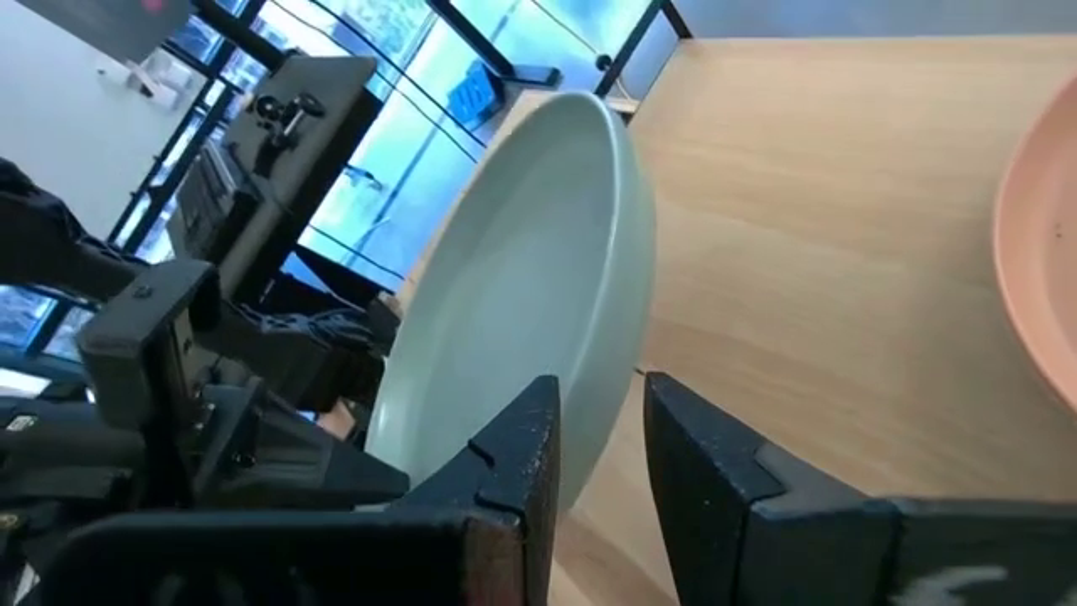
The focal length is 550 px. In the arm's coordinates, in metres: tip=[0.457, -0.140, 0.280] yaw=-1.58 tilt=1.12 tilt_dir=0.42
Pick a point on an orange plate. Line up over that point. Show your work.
Orange plate: pixel (1037, 196)
Going straight down, the gripper lands at: (824, 520)
Offset right in the picture ≈ 0.098 m
Offset up in the picture ≈ 0.084 m
Picture right, in the arm's axes = (cos(yaw), sin(yaw)) = (cos(-1.58), sin(-1.58)) = (-0.009, -1.000)
Picture up, in the arm's axes = (-sin(yaw), cos(yaw)) = (1.000, -0.009)
Move = offset right × picture right + offset up × picture up = 0.098 × (-0.009, -1.000) + 0.084 × (1.000, -0.009) = (0.083, -0.099) m
Target = tip + move = (0.457, -0.140) + (0.083, -0.099) = (0.540, -0.239) m
Length of the move = √(0.083² + (-0.099)²) = 0.129 m
Lined up to begin with (within 0.02 m)? 0.129 ≥ 0.02, so no
